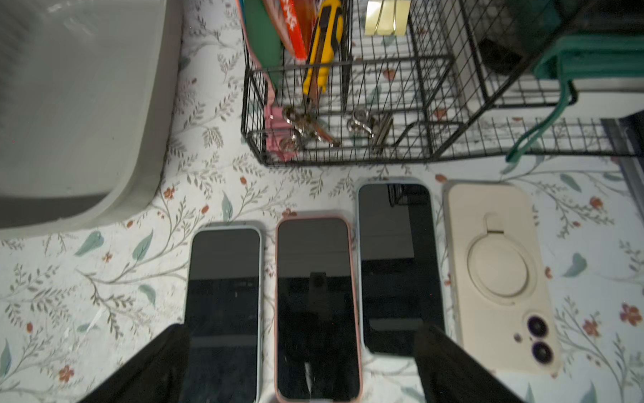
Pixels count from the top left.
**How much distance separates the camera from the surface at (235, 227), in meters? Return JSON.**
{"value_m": 0.242}

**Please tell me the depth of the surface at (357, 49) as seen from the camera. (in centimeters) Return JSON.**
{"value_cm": 30.7}

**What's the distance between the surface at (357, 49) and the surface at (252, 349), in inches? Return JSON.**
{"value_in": 13.2}

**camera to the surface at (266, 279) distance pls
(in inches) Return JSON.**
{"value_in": 9.3}

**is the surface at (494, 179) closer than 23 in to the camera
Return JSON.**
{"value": true}

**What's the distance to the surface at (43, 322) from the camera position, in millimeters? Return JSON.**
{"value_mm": 219}

